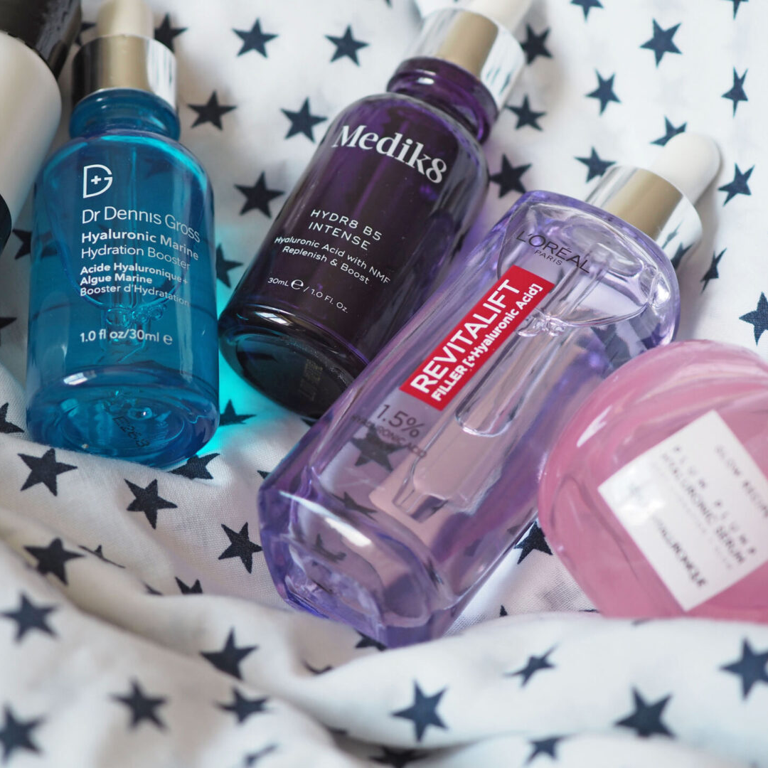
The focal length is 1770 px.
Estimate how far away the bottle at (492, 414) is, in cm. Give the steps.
Endpoints: (693, 132), (311, 612)
Physical size ≈ 10.8 cm
Size in pixels = √((693 - 311)² + (612 - 132)²) = 613 px
Distance = focal length × physical size / size in pixels = 1770 × 10.8 / 613 = 31.2 cm
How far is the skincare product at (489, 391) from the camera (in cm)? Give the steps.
Endpoints: (701, 135), (316, 615)
Physical size ≈ 10.9 cm
Size in pixels = √((701 - 316)² + (615 - 135)²) = 615 px
Distance = focal length × physical size / size in pixels = 1770 × 10.9 / 615 = 31.4 cm
